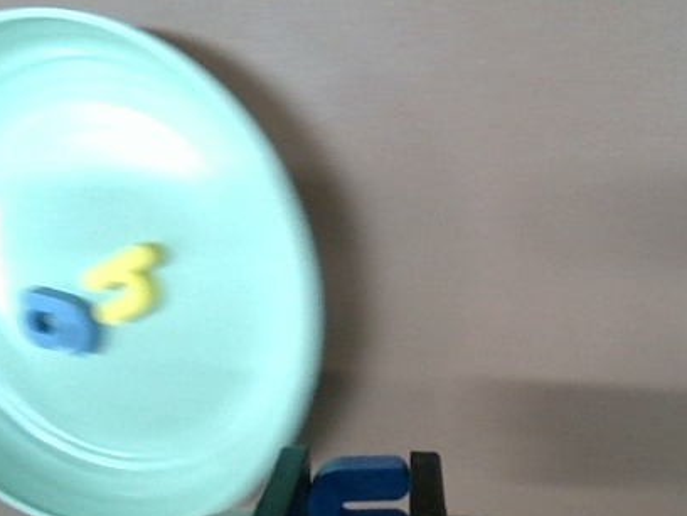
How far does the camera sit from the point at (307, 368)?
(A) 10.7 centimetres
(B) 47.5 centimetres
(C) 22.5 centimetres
C
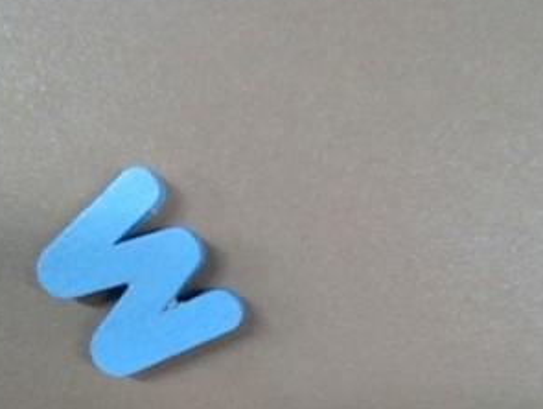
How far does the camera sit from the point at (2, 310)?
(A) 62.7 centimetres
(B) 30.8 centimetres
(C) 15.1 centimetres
C
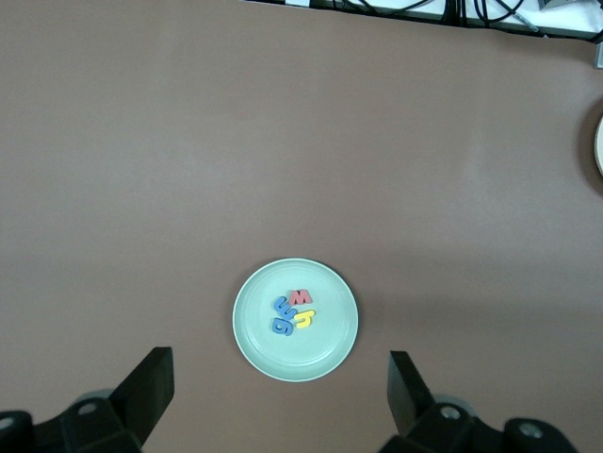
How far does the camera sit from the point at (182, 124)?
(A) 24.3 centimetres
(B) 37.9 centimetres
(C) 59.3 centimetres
C
